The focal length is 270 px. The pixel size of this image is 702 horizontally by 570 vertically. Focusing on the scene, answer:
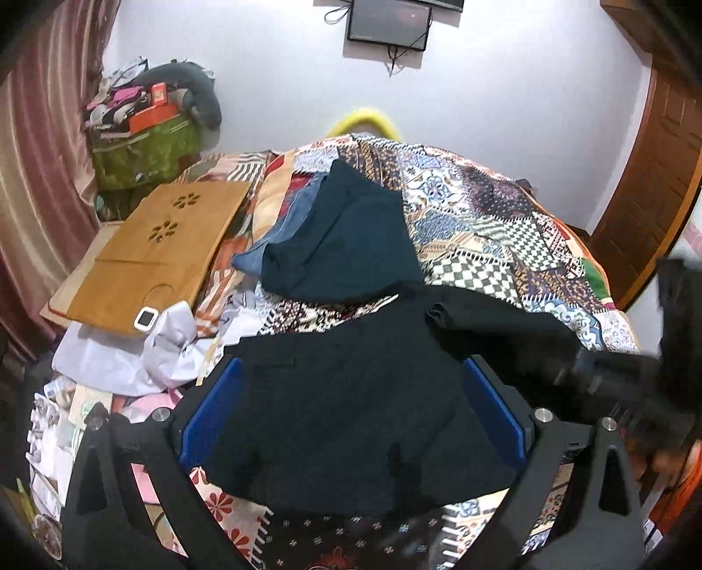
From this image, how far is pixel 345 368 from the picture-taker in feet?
0.847

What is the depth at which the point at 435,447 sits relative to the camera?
17.9 centimetres

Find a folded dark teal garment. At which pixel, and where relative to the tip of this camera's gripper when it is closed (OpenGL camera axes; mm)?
[346, 245], offset (-10, 99, -332)

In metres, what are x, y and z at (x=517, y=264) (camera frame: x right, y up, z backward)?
(0.309, 0.034, -0.435)

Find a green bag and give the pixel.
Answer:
(145, 148)

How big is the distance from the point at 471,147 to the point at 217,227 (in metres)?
1.530

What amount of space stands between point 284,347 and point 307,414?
0.287 ft

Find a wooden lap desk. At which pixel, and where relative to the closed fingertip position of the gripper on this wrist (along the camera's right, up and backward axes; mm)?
[148, 254], offset (-429, 94, -320)

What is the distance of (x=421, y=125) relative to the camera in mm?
1328

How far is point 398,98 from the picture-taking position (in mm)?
1215

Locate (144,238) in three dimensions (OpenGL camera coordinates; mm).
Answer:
(-478, 101, -481)

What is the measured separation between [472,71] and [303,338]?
5.310 ft

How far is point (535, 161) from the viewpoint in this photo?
141.0 cm

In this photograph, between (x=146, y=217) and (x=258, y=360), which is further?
(x=146, y=217)

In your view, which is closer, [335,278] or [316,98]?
[335,278]

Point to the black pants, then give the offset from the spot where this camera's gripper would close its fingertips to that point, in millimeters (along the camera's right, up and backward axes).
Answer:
(351, 403), offset (-1, -75, -98)

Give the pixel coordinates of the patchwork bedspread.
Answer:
(482, 219)

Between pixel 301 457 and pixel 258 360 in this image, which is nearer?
pixel 301 457

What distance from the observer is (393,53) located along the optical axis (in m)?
1.017

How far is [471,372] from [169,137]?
1.499 metres

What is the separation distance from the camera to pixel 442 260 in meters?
0.418

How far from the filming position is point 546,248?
544 millimetres
